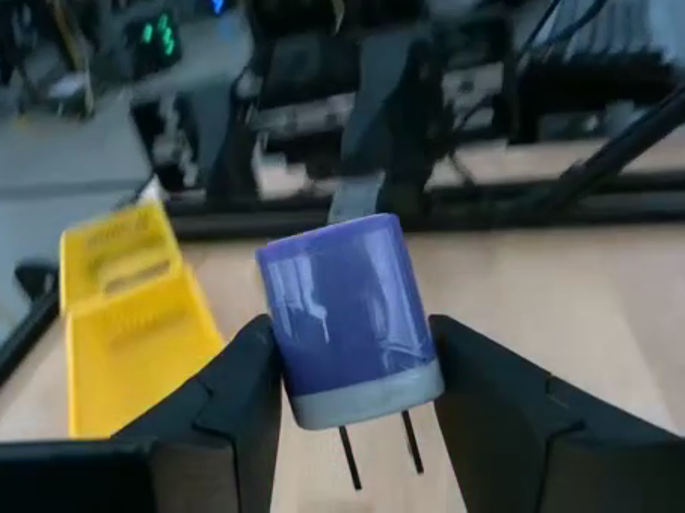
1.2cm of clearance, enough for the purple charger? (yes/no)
No.
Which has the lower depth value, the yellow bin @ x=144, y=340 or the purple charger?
The purple charger.
